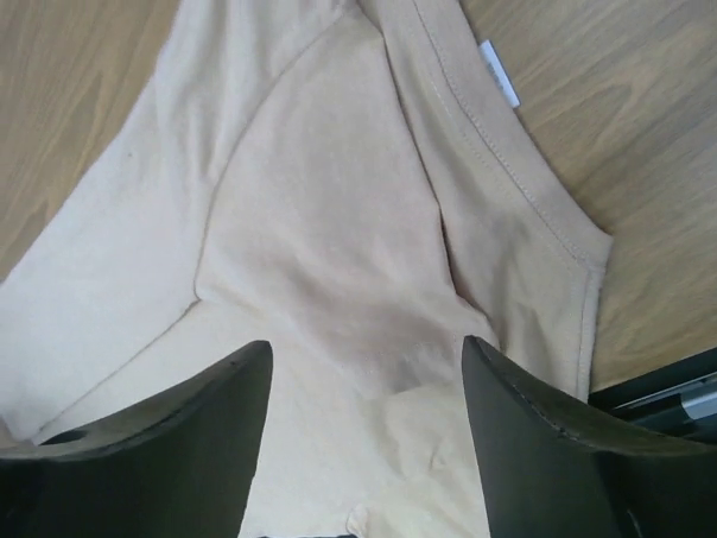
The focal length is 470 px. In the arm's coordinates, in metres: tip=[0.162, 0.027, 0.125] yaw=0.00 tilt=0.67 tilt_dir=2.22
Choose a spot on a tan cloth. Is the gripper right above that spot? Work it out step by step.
Tan cloth: at (323, 184)
Spot straight below the gripper: (460, 260)
Gap right in the picture ≈ -0.077 m
Gap up in the picture ≈ 0.034 m
Picture right, in the arm's axes = (cos(yaw), sin(yaw)) = (cos(0.00), sin(0.00)) = (1.000, 0.000)
Picture up, in the arm's axes = (-sin(yaw), cos(yaw)) = (0.000, 1.000)
Move = gap right · picture right + gap up · picture up = -0.077 · (1.000, 0.000) + 0.034 · (0.000, 1.000) = (-0.077, 0.034) m
Target = tip + move = (0.162, 0.027) + (-0.077, 0.034) = (0.085, 0.061) m
Length of the move = √((-0.077)² + 0.034²) = 0.084 m
Lined up (within 0.02 m)? 0.084 ≥ 0.02, so no
